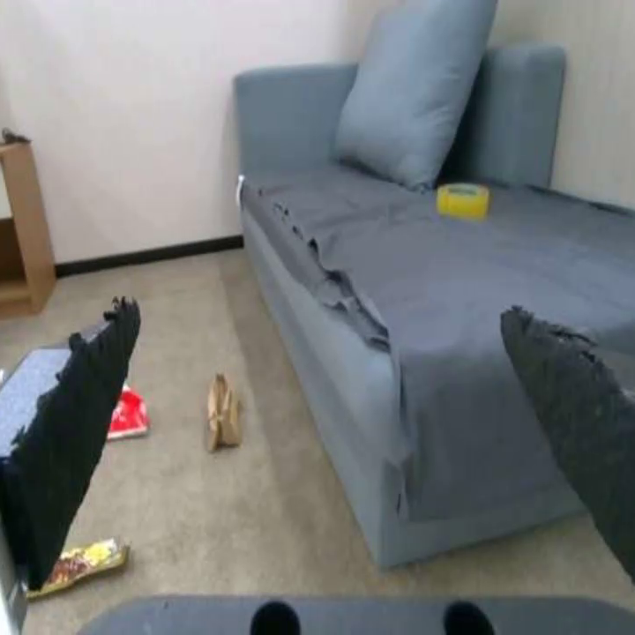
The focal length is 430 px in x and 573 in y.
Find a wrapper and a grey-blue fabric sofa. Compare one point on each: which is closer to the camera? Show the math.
Wrapper: at (82, 562), depth ≈ 72.6 cm
Grey-blue fabric sofa: at (474, 300), depth ≈ 65.4 cm
Comparison: 65.4 < 72.6
Answer: grey-blue fabric sofa
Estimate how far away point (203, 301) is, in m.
1.570
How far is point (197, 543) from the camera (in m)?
0.763
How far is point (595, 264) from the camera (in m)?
0.744
